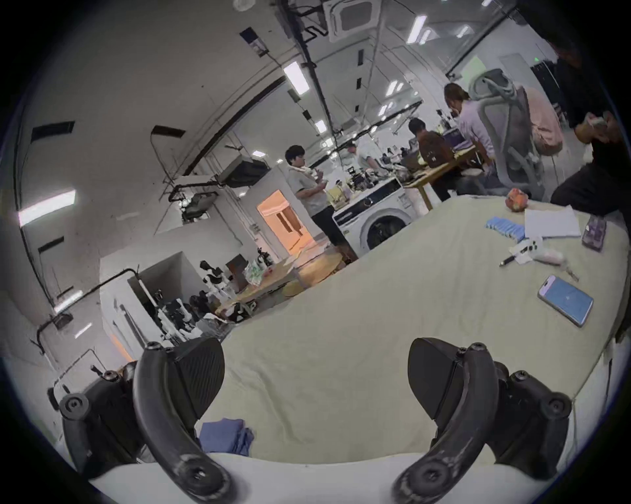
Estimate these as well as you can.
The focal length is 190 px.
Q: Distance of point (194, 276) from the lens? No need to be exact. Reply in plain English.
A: Roughly 15ft.
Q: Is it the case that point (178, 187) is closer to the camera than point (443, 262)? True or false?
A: False
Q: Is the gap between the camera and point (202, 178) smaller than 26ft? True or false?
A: True
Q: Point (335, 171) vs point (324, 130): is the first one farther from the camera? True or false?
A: True
